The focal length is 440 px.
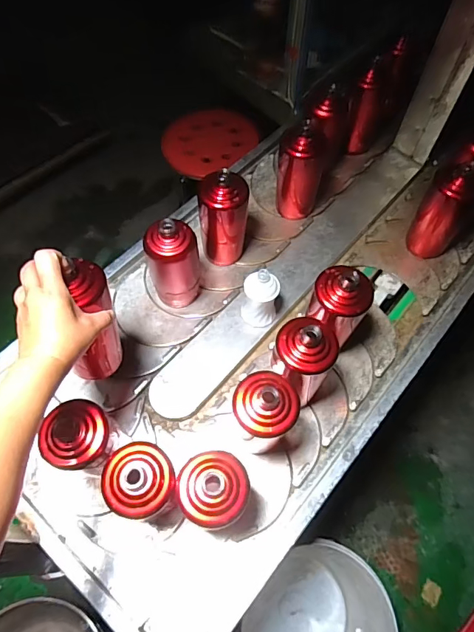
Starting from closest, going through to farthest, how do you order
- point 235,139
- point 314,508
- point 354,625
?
1. point 314,508
2. point 354,625
3. point 235,139

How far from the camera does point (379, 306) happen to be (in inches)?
32.66

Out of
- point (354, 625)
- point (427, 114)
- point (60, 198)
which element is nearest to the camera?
point (427, 114)

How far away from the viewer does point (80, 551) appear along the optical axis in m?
0.627

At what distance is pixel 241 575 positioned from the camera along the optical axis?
2.007ft

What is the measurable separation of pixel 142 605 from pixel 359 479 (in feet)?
2.921

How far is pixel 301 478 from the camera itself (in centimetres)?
66.3

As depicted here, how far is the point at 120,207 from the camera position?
2015 millimetres

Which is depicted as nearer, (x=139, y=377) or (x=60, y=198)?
(x=139, y=377)

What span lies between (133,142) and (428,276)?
63.86 inches

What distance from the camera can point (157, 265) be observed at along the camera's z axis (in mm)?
710

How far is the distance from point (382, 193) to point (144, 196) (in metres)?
1.423

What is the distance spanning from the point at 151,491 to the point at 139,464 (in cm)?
3.3

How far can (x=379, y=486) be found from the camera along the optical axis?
1315 mm

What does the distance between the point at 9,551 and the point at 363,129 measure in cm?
139.6

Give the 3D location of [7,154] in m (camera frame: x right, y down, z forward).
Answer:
(-0.955, -0.670, 1.842)

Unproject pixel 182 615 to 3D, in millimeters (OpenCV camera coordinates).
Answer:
(-73, 402, 595)

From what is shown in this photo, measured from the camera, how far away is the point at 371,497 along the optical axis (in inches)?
51.54

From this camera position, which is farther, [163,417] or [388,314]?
[388,314]

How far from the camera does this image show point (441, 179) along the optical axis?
0.747 m

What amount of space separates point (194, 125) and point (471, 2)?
35.04 inches

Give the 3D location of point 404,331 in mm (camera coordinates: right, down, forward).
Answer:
(300, 28, 792)

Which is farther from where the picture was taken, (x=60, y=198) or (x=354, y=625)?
(x=60, y=198)
